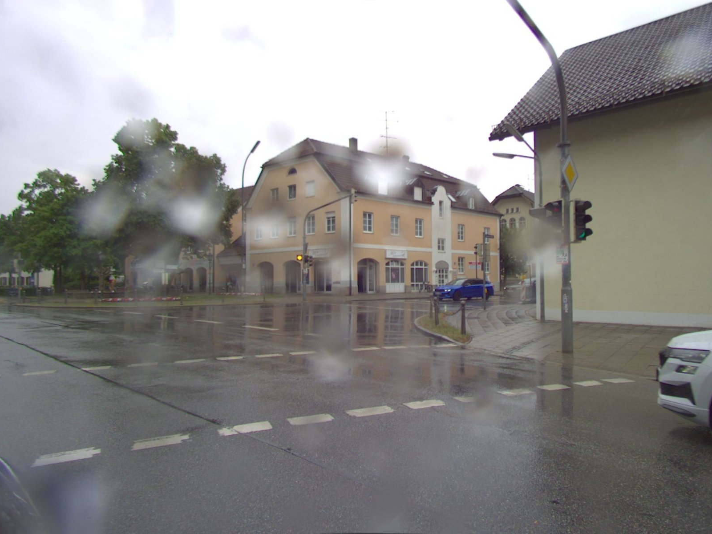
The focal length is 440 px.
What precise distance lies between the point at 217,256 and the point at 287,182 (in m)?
12.2

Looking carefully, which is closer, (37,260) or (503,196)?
(37,260)

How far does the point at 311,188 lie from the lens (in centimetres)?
3713

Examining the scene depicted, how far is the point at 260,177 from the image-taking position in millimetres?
40995

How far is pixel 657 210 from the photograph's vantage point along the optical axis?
39.2 feet

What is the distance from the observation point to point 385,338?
36.6m

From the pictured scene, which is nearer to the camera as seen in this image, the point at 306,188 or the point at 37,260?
the point at 306,188

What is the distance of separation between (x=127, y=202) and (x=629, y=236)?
3133cm

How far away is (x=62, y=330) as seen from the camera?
1328 cm

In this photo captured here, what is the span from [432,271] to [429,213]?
5221mm

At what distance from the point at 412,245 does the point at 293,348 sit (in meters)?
13.4

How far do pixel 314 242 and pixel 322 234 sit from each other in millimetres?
1090

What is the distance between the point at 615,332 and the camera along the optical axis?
41.4ft

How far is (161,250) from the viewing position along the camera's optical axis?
3430 cm

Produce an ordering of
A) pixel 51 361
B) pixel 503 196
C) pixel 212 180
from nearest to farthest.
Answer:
pixel 51 361, pixel 212 180, pixel 503 196

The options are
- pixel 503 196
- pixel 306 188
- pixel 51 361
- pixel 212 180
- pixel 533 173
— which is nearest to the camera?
pixel 51 361

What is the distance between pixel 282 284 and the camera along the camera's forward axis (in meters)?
39.1

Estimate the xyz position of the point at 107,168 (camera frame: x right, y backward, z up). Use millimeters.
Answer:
(-19216, -35170, 7419)

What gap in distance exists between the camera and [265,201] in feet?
133

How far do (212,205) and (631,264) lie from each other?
1125 inches

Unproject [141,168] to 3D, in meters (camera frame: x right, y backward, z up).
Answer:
(-16.03, -33.93, 7.19)

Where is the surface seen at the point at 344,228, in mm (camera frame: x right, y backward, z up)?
(-890, -34579, 2900)

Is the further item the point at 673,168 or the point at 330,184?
the point at 330,184
